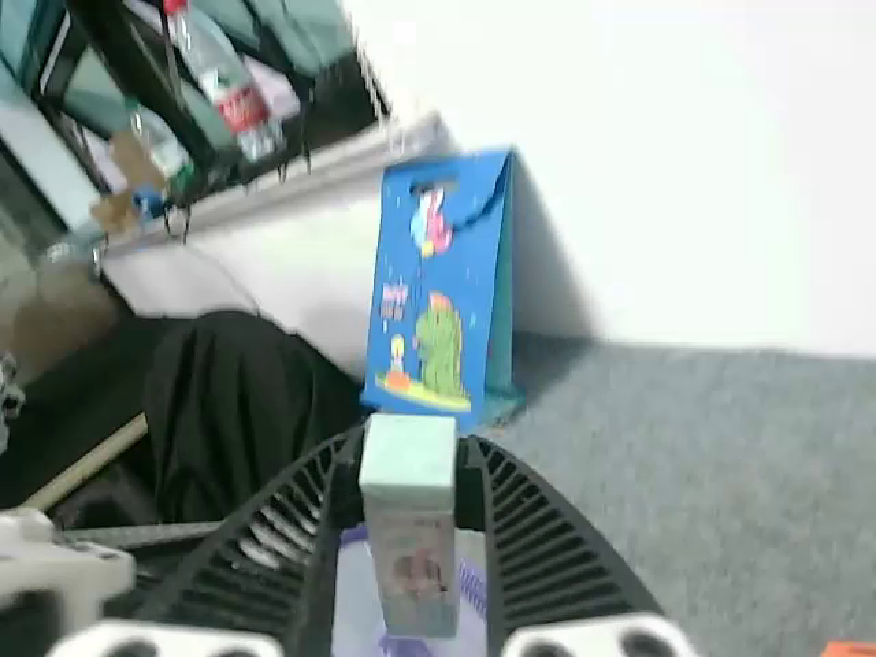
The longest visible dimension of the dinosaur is 102 millimetres.
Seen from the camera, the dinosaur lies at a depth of 622 millimetres.
